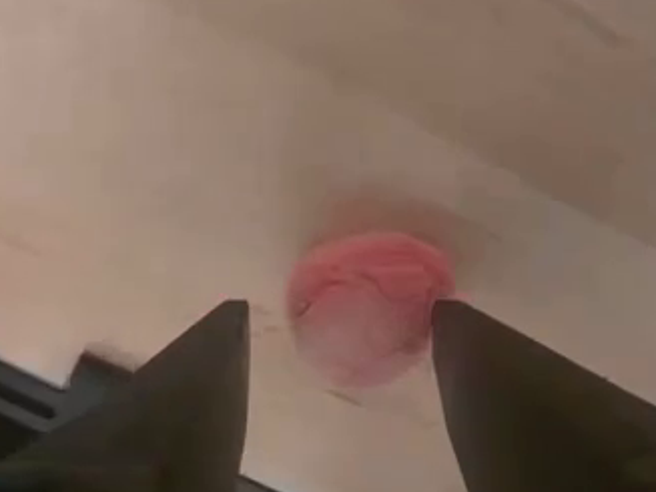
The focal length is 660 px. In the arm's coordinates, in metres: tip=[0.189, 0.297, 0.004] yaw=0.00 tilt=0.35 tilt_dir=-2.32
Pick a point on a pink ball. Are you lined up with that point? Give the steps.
Pink ball: pixel (372, 278)
Going straight down, the gripper lands at: (362, 281)
Offset right in the picture ≈ 0.002 m
Offset up in the picture ≈ 0.000 m
Picture right, in the arm's axes = (cos(yaw), sin(yaw)) = (cos(0.00), sin(0.00)) = (1.000, 0.000)
Picture up, in the arm's axes = (-sin(yaw), cos(yaw)) = (0.000, 1.000)
Move = offset right · picture right + offset up · picture up = 0.002 · (1.000, 0.000) + 0.000 · (0.000, 1.000) = (0.002, 0.000) m
Goal = tip + move = (0.189, 0.297) + (0.002, 0.000) = (0.191, 0.297) m
Length of the move = √(0.002² + 0.000²) = 0.002 m
Lined up (within 0.02 m)? 0.002 < 0.02, so yes
